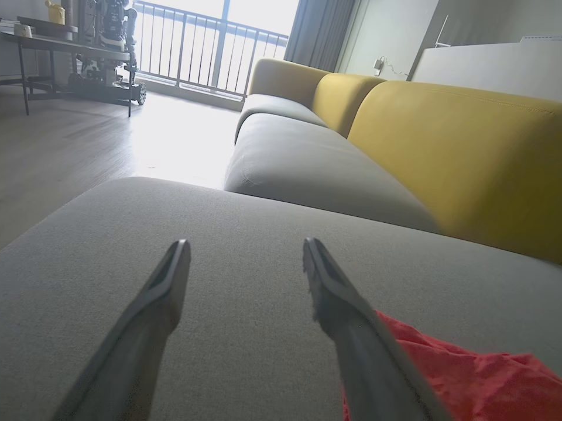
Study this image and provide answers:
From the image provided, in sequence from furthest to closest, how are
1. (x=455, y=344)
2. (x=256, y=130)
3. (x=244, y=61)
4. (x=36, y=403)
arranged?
(x=244, y=61)
(x=256, y=130)
(x=455, y=344)
(x=36, y=403)

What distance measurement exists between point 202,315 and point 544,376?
29.8cm

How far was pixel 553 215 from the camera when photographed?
2.441 feet

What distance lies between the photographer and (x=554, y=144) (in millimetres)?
691

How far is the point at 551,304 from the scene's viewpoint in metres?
0.44

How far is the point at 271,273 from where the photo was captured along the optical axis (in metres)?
0.33

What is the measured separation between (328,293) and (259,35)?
13.684ft

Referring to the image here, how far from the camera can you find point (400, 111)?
1.26 metres

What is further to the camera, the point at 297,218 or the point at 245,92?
the point at 245,92

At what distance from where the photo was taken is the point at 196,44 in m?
3.57

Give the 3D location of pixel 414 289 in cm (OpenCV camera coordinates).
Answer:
(16.5, 9.8, 37.2)

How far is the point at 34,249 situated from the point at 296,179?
57.7 centimetres

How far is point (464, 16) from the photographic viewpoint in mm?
1751

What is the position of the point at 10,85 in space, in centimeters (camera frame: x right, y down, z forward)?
(-235.8, -111.3, 219.9)

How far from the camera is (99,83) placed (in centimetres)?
245.1

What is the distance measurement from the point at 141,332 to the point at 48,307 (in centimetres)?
23.0

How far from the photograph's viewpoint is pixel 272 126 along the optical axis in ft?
4.21

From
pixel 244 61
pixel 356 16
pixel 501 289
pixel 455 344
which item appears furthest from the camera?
pixel 244 61

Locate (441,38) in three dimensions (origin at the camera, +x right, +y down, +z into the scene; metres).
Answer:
(0.929, -1.006, 1.789)

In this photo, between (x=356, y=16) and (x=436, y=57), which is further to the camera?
(x=356, y=16)

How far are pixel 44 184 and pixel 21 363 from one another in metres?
1.21

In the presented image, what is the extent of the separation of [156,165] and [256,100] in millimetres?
1021

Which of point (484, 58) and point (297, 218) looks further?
point (484, 58)
